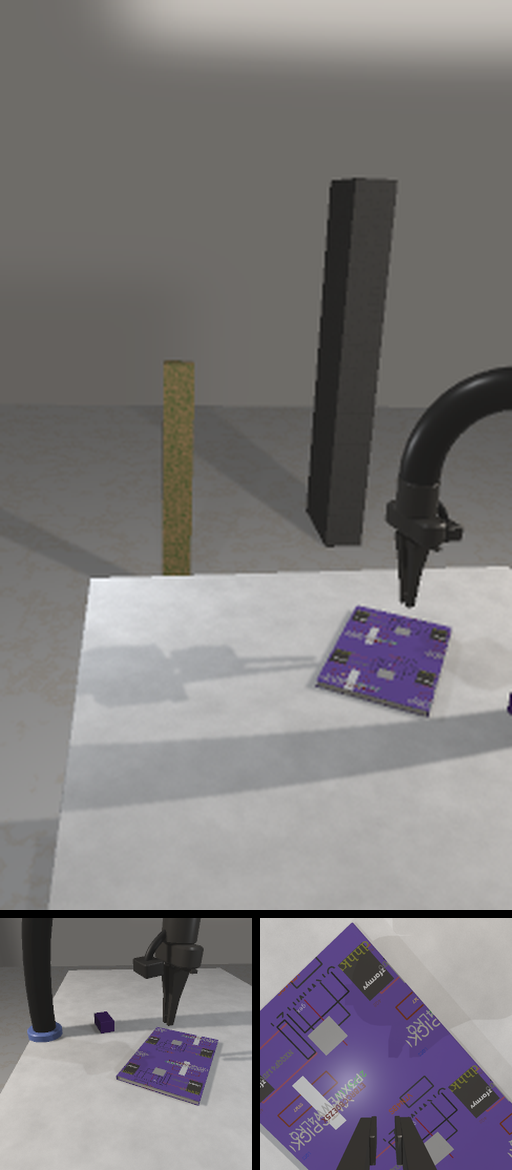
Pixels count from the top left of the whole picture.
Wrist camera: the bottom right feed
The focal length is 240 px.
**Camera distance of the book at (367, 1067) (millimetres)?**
192 millimetres

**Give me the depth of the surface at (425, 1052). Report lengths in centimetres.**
19.1 centimetres

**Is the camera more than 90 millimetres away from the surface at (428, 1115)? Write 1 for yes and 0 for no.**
1

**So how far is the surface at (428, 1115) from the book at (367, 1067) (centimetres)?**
6.5 centimetres

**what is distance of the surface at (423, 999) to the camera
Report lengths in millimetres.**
197 millimetres

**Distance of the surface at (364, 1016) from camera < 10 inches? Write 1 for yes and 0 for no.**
1

